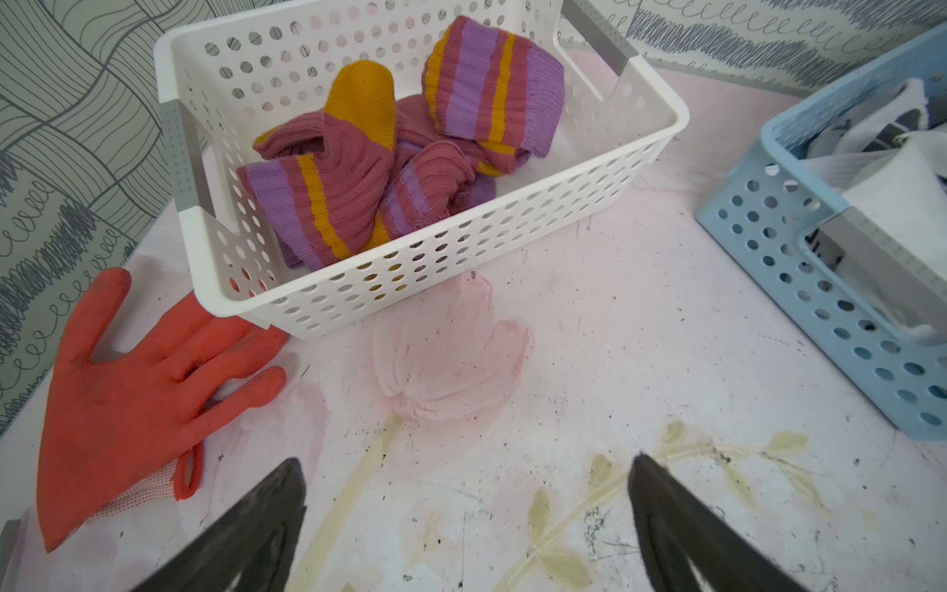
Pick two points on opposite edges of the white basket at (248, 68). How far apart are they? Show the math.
Real span: about 29.5 cm
Opposite edges: (176, 199), (666, 84)
Span in the image = sqrt((666 - 176)^2 + (199 - 84)^2) = 503 px
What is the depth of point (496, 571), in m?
0.184
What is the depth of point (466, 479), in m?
0.201
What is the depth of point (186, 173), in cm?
17.7
